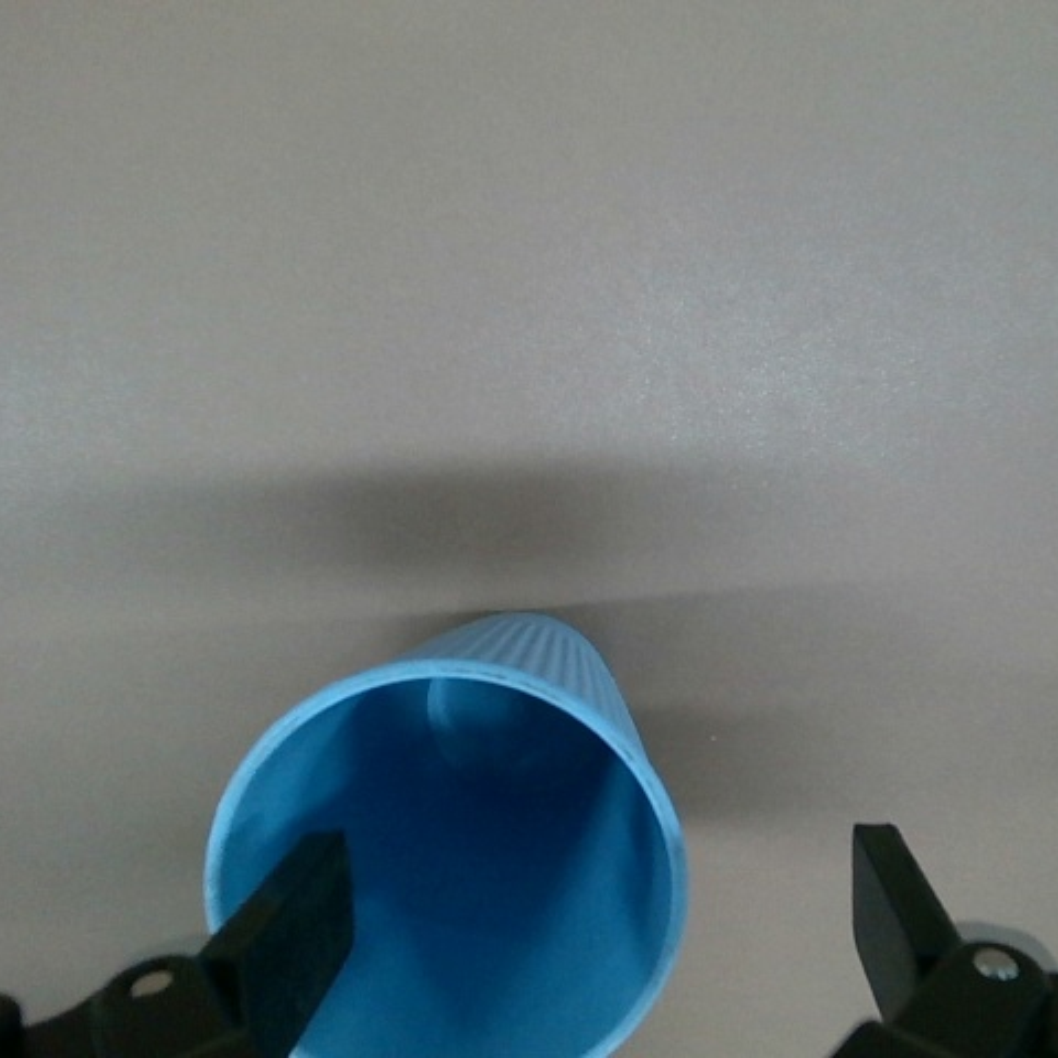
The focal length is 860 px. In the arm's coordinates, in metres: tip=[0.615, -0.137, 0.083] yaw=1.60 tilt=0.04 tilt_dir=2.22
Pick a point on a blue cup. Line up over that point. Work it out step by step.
Blue cup: pixel (483, 772)
Spot straight below the gripper: (609, 710)
Error right in the image ≈ -0.036 m
Error up in the image ≈ -0.015 m
Image right, in the arm's axes = (cos(yaw), sin(yaw)) = (cos(1.60), sin(1.60)) = (-0.029, 1.000)
Image up, in the arm's axes = (-sin(yaw), cos(yaw)) = (-1.000, -0.029)
Move = error right × image right + error up × image up = -0.036 × (-0.029, 1.000) + (-0.015) × (-1.000, -0.029) = (0.016, -0.036) m
Target = tip + move = (0.615, -0.137) + (0.016, -0.036) = (0.631, -0.173) m
Length of the move = √(0.016² + (-0.036)²) = 0.039 m
Lined up already (within 0.02 m)? 0.039 ≥ 0.02, so no
